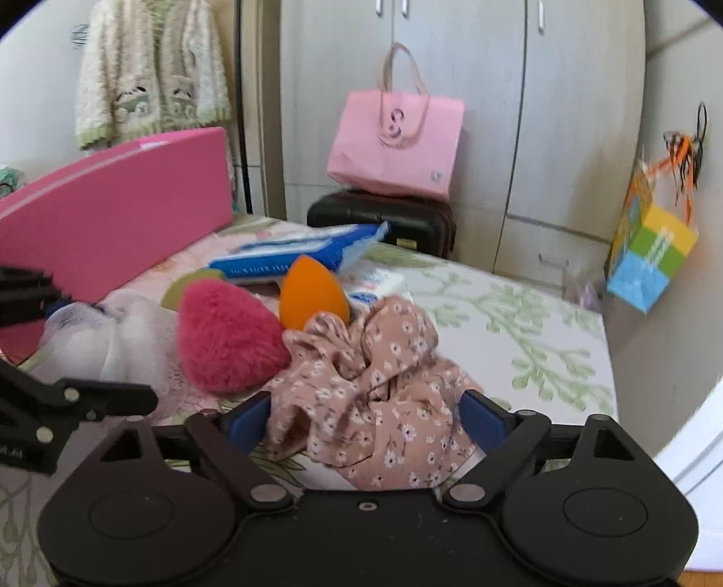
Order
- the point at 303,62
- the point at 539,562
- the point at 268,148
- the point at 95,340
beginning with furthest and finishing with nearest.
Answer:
the point at 268,148
the point at 303,62
the point at 95,340
the point at 539,562

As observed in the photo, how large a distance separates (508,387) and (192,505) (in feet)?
0.56

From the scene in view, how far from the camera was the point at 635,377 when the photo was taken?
1.704 feet

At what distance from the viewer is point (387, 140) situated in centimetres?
74.0

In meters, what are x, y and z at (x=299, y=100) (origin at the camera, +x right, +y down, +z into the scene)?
(-0.203, -0.664, 0.849)

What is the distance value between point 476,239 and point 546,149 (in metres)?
0.34

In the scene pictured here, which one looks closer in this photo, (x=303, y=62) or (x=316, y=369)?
(x=316, y=369)

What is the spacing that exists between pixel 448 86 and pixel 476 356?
2.699ft

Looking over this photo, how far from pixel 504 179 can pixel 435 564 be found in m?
0.94

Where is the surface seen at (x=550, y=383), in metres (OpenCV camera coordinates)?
(0.110, 0.038, 0.178)

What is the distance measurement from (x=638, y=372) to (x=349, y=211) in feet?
2.46

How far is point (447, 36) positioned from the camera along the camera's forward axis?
0.62 metres

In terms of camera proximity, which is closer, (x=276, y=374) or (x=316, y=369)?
(x=316, y=369)

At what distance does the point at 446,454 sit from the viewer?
12.2cm

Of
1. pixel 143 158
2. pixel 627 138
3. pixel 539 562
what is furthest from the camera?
pixel 627 138

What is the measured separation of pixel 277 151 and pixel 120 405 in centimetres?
126.5

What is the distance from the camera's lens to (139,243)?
0.25 meters

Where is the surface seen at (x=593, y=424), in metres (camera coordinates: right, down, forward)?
(0.062, 0.028, 0.074)

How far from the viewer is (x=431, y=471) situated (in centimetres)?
11.7

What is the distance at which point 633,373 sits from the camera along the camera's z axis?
0.53 metres

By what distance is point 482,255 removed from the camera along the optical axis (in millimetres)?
959

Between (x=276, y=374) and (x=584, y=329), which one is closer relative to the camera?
(x=276, y=374)

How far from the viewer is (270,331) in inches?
6.45
